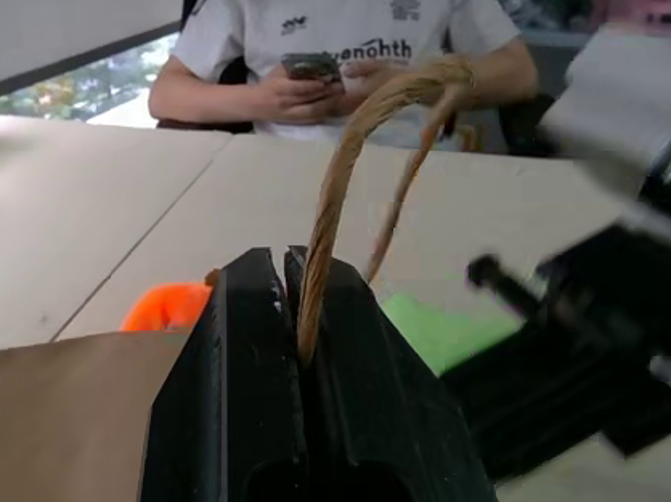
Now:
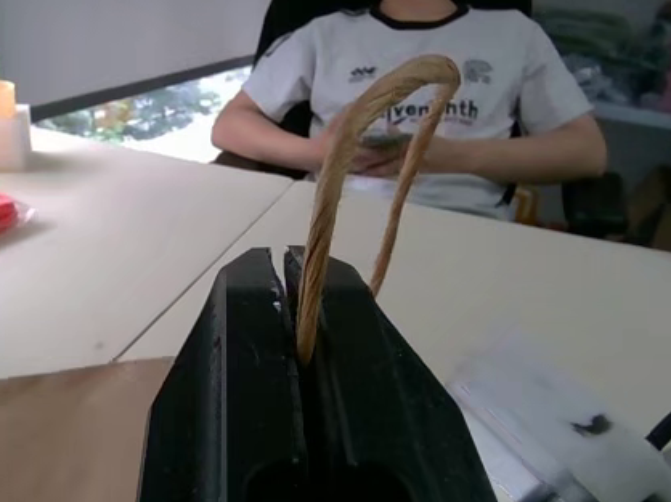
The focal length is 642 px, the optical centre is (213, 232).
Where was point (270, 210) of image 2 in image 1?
[211, 166]
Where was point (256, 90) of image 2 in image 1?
[187, 55]
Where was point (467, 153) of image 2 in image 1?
hidden
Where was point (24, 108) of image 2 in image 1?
out of view
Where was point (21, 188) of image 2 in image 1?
out of view
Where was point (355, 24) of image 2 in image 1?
out of view
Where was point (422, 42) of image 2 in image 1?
out of view
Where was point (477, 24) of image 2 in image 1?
out of view
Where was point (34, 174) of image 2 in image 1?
out of view
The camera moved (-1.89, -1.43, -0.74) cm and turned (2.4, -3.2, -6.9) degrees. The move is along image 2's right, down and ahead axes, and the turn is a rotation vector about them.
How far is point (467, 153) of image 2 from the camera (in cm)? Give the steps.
Same point in image 1: hidden, so can't triangulate
Depth ~ 98.8 cm
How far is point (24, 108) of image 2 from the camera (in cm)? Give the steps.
Same point in image 1: out of view, so can't triangulate
Depth ~ 73.2 cm
